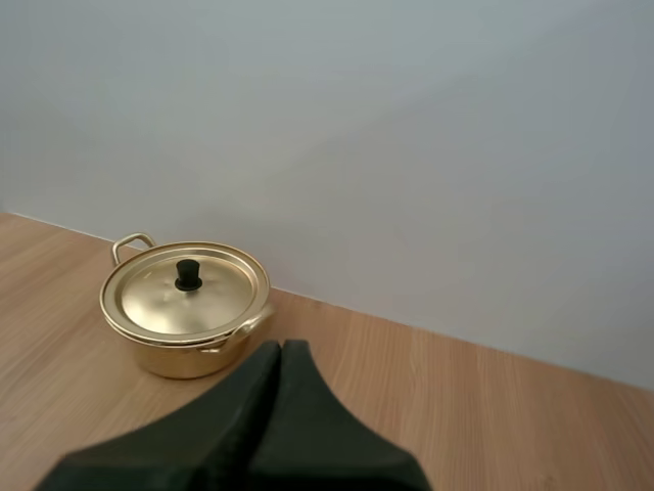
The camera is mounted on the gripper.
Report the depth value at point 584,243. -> about 409 mm
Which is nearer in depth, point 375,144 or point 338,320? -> point 375,144
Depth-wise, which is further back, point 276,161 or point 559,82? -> point 276,161
